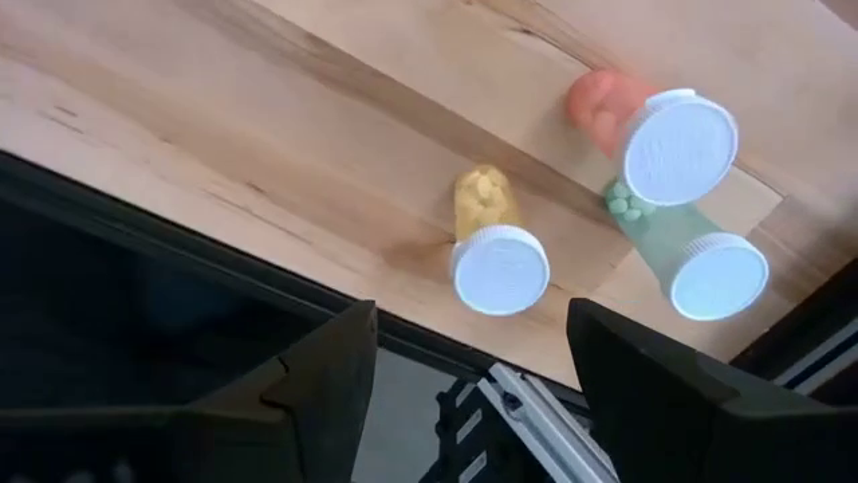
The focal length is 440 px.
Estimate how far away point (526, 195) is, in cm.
17.7
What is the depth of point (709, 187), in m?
0.107
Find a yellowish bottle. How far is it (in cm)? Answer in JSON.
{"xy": [499, 263], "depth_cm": 12.1}
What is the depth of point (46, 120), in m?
0.164
